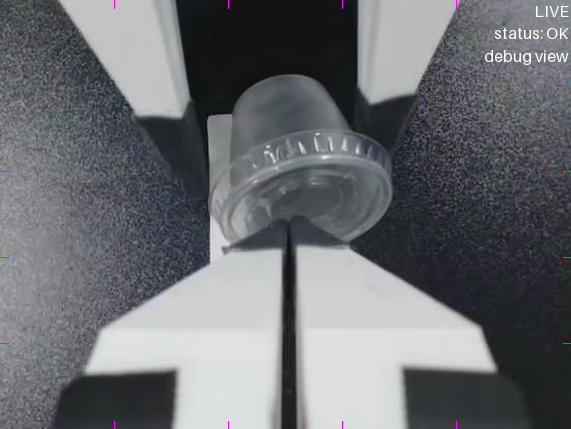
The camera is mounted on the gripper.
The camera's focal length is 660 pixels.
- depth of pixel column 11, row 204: 19cm
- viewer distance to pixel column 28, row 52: 20cm
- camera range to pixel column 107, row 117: 19cm
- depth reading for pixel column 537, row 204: 18cm
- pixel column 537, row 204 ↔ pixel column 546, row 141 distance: 2cm
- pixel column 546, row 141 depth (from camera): 19cm
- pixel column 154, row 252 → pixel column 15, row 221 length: 4cm
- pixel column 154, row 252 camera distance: 18cm
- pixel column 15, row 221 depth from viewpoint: 19cm
